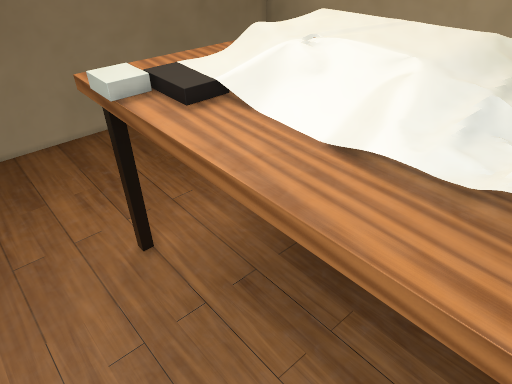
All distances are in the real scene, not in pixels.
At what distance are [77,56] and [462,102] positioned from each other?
216.9 cm

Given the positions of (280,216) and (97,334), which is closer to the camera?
(280,216)

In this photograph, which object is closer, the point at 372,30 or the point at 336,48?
the point at 336,48

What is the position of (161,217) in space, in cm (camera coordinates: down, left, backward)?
(11.8, 43.8, -173.3)

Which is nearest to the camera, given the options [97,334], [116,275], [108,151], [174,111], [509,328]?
[509,328]

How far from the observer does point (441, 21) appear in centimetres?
203.8

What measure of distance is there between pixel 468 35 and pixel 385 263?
2.761 ft

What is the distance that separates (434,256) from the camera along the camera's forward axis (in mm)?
502

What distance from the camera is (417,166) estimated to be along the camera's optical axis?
0.601 m

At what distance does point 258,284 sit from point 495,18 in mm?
1741

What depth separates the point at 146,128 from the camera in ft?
2.925

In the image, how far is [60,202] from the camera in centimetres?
184.0

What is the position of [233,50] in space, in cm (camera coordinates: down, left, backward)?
(-43.4, 6.9, -114.7)

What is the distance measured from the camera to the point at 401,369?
3.674ft

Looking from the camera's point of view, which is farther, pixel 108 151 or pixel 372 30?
pixel 108 151

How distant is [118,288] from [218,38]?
6.806ft

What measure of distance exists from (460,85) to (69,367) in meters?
1.294

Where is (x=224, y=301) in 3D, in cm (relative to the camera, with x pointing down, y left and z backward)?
(39.1, 11.2, -133.4)

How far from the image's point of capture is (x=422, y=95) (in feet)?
2.434

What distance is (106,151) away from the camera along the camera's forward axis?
7.437 feet

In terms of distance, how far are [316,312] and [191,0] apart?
2210mm

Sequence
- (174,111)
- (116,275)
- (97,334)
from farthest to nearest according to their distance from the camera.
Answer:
(116,275)
(97,334)
(174,111)

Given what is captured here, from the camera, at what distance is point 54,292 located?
1.377 m
